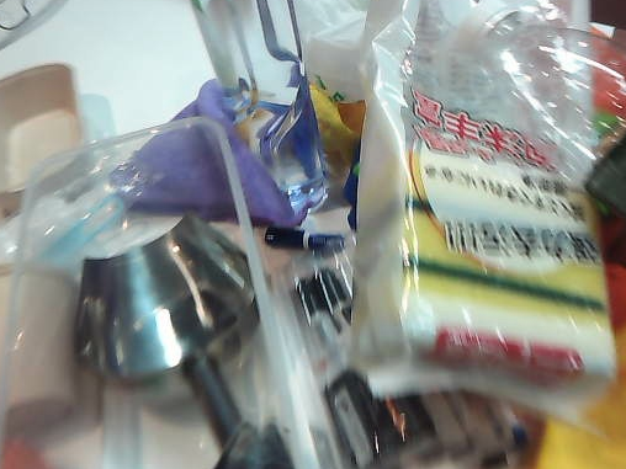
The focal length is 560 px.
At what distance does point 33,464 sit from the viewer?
333 millimetres

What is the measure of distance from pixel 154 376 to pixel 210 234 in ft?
0.396

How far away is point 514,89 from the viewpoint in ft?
0.915

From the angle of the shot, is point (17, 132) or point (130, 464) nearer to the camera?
point (130, 464)

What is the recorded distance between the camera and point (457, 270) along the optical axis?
241 millimetres

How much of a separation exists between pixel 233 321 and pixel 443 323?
15.8 centimetres

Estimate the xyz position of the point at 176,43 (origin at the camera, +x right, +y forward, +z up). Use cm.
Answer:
(-16.1, 65.5, 22.6)

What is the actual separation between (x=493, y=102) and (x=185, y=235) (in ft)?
0.746

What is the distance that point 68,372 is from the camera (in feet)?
1.177

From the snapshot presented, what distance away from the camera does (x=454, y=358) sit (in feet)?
0.782

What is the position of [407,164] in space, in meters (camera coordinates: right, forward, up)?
(0.043, 0.255, 0.032)

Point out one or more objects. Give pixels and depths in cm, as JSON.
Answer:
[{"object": "metal ice scoop", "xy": [146, 312], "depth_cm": 34.0}]

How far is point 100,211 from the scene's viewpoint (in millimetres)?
459

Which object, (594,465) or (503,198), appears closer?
(503,198)

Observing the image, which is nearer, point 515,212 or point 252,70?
point 515,212

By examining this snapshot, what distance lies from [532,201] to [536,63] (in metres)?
0.072

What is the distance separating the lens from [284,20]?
0.334 meters

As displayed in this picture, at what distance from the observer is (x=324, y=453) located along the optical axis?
33.6 centimetres
